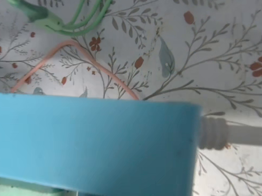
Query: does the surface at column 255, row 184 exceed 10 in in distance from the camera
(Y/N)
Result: N.
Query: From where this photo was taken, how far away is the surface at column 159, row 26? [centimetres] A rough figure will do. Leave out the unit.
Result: 16
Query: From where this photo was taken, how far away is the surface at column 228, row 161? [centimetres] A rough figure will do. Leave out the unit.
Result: 15
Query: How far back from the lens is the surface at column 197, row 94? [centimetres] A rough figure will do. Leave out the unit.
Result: 15
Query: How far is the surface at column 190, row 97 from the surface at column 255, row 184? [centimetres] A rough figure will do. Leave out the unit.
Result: 8
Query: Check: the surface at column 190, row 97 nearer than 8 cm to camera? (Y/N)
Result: N.
